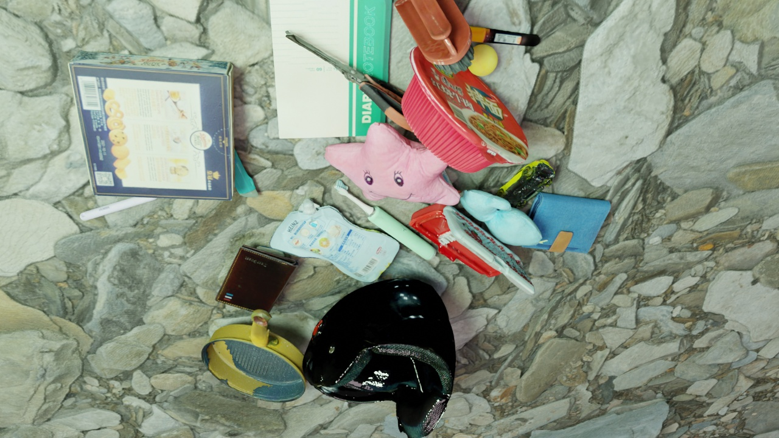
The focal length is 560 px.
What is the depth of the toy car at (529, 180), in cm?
88.0
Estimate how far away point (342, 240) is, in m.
0.881
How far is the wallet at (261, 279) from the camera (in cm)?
90.7
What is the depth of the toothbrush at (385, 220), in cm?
89.4
